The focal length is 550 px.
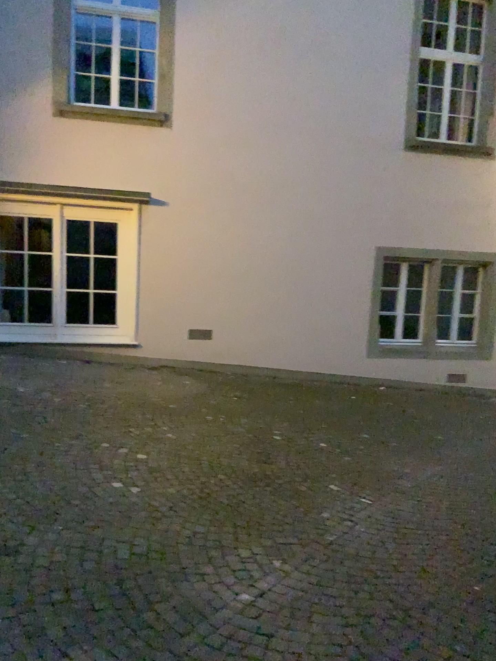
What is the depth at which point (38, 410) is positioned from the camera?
4.68 m

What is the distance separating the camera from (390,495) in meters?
3.97

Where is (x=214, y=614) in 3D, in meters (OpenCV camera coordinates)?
(-0.14, 1.28, 2.41)

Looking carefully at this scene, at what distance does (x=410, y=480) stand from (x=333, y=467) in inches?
23.9

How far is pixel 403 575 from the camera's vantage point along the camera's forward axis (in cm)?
282

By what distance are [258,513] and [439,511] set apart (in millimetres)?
1262

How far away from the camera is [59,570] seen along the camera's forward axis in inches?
101

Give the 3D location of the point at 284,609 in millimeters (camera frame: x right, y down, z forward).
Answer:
(169, 1297, 2488)

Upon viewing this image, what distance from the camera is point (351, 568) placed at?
2.89 meters

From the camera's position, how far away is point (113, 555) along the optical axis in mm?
2752

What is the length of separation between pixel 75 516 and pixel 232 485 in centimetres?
114

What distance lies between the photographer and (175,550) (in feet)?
9.45

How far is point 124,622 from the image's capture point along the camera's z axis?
2.29m

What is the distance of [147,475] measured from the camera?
375cm

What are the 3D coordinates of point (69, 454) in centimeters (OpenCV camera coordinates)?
(-126, 93, 390)
